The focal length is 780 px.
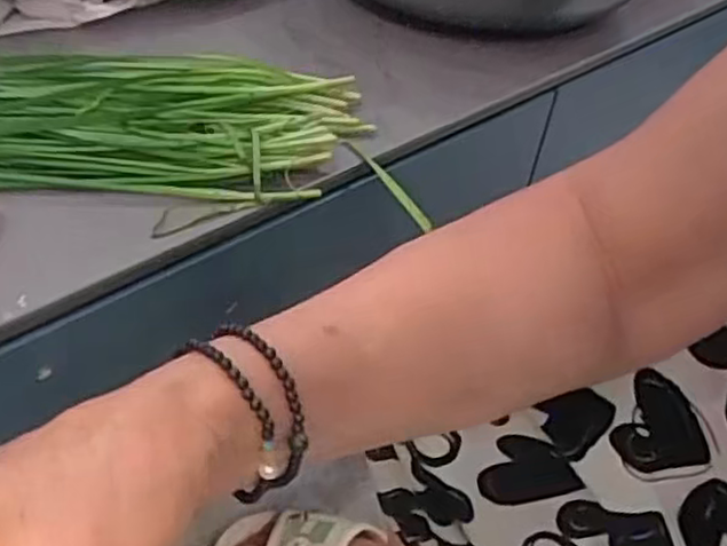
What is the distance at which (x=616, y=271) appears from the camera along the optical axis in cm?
30.3

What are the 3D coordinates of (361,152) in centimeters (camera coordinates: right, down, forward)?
(-0.3, -8.0, 52.1)

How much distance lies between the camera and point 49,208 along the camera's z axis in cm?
44.5

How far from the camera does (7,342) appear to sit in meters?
0.376

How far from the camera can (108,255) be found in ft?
1.417

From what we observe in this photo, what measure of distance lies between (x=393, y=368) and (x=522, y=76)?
42.1cm

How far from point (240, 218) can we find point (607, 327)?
0.226 meters

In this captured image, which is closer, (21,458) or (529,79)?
(21,458)

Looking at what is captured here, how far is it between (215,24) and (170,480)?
1.727 feet

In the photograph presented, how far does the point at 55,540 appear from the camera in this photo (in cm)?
17.4

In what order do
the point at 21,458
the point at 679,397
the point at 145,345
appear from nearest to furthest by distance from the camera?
the point at 21,458 < the point at 679,397 < the point at 145,345

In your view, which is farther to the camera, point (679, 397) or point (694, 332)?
point (679, 397)

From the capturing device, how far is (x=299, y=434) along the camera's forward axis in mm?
239

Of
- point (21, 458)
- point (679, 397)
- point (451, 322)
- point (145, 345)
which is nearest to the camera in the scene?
point (21, 458)

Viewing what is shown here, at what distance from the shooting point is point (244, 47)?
65.9cm

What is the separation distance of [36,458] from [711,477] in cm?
30.7

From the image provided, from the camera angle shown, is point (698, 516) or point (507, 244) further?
point (698, 516)

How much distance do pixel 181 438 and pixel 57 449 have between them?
0.032 meters

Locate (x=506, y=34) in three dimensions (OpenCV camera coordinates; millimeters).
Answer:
(115, -195, 649)

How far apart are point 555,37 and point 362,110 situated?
21.0 cm

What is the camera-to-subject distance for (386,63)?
0.613 meters

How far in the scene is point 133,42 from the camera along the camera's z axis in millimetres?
612

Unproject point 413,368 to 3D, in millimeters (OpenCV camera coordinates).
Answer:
(16, 31, 268)
